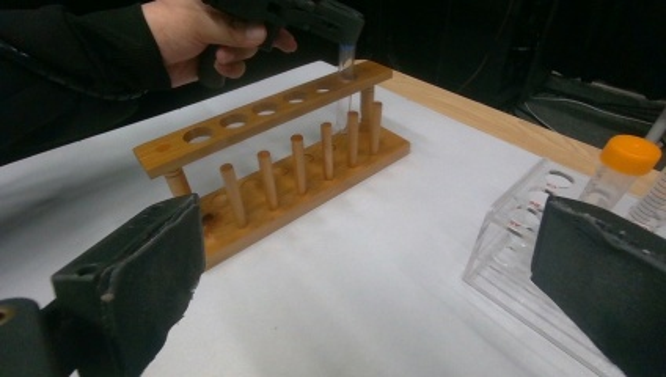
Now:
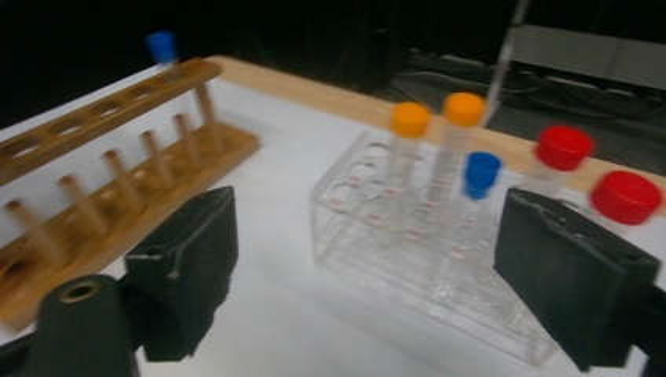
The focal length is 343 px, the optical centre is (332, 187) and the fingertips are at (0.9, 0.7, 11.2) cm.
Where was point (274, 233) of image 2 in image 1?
[421, 239]
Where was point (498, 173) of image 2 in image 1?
out of view
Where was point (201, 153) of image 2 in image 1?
[359, 149]
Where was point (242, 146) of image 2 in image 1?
[395, 149]
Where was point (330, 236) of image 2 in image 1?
[489, 255]
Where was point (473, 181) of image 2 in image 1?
out of view
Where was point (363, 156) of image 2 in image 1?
[544, 182]
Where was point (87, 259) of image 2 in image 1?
[258, 225]
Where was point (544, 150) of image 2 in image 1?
out of view
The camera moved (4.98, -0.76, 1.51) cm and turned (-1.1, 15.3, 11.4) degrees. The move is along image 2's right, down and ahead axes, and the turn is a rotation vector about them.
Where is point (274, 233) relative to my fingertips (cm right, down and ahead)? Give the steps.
Match in image 1: (421, 239)
Lens distortion: small
Without the rotation = (421, 239) rotated by (1.1, -15.3, -11.4) degrees = (335, 222)
Shift in x = 335 - 274 = 61 px
Pixels from centre = 335 - 332 = 3 px
Depth = (focal length × move right - pixels from centre × move ahead) / shift = (343 × 4.98 - 3 × 1.51) / 61 = (1708.14 - 4.53) / 61 = 1703.61 / 61 = 27.9 cm
Right of the camera = (x - centre x) × depth / focal length = (274 - 332) × 27.9 / 343 = -4.7 cm
Down from the camera = (y - centre y) × depth / focal length = (233 - 187) × 27.9 / 343 = 3.7 cm
Offset = (right, down, depth) - fingertips = (-4.7, 3.7, 27.9) - (0.9, 0.7, 11.2) = (-5.6, 3.0, 16.7) cm
Is that point where the fingertips would close? no
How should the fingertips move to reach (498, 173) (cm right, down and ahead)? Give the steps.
Match in image 1: out of view, so can't triangulate
Depth by eye ≈ 15.6 cm
Right of the camera = (x - centre x) × depth / focal length = (498 - 332) × 15.6 / 343 = 7.5 cm
Down from the camera = (y - centre y) × depth / focal length = (173 - 187) × 15.6 / 343 = -0.6 cm
Offset = (right, down, depth) - fingertips = (7.5, -0.6, 15.6) - (0.9, 0.7, 11.2) = (6.6, -1.3, 4.4) cm
Is that point where the fingertips would close? no
